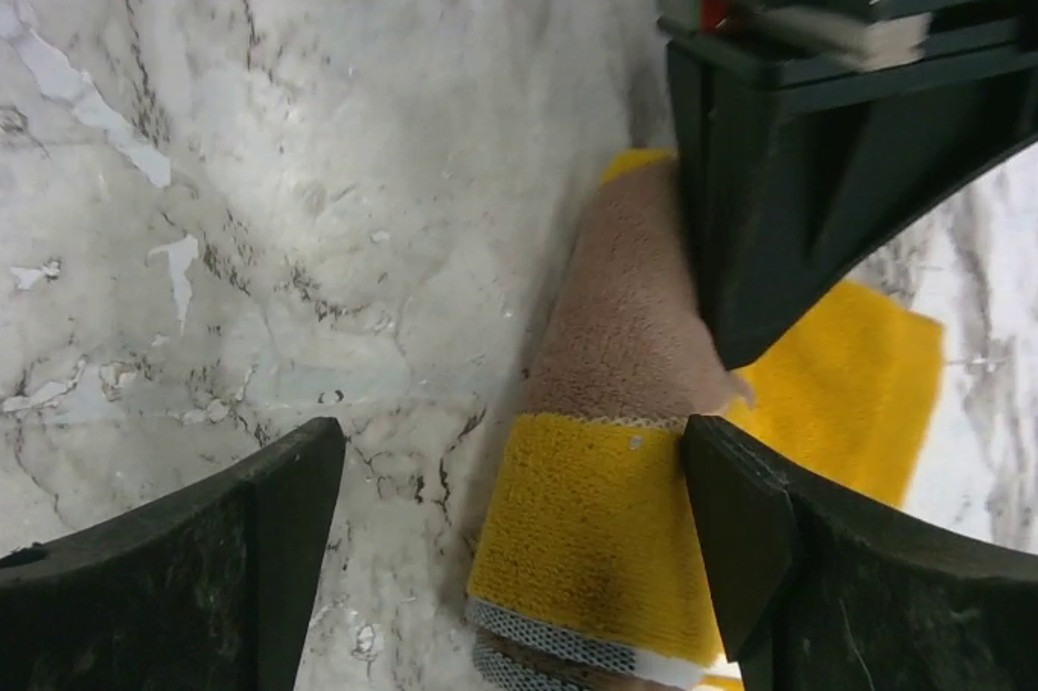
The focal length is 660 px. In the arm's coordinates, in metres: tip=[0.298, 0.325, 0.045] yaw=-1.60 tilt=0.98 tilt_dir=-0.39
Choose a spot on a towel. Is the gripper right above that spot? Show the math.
Towel: pixel (591, 617)
Spot straight below the gripper: (471, 419)
Error right in the image ≈ 0.009 m
Error up in the image ≈ -0.039 m
Image right, in the arm's axes = (cos(yaw), sin(yaw)) = (cos(-1.60), sin(-1.60)) = (-0.029, -1.000)
Image up, in the arm's axes = (-sin(yaw), cos(yaw)) = (1.000, -0.029)
Move = error right × image right + error up × image up = 0.009 × (-0.029, -1.000) + (-0.039) × (1.000, -0.029) = (-0.039, -0.008) m
Goal = tip + move = (0.298, 0.325) + (-0.039, -0.008) = (0.259, 0.317) m
Length of the move = √((-0.039)² + (-0.008)²) = 0.040 m
Lined up (within 0.02 m)? 0.040 ≥ 0.02, so no
